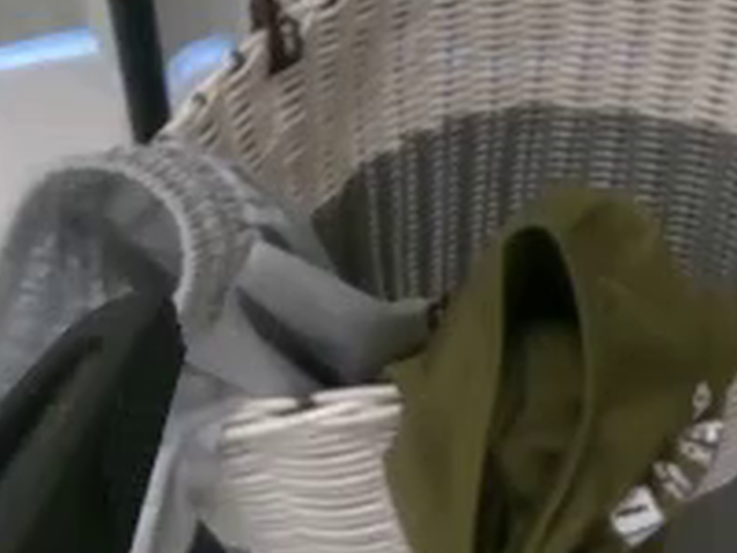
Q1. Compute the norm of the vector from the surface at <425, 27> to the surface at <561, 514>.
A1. 41.3 centimetres

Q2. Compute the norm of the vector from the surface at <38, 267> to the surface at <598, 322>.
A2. 18.0 centimetres

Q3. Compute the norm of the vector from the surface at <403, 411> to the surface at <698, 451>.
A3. 11.4 centimetres

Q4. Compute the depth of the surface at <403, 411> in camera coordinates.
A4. 43.0 centimetres

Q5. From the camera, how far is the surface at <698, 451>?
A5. 43.9 centimetres

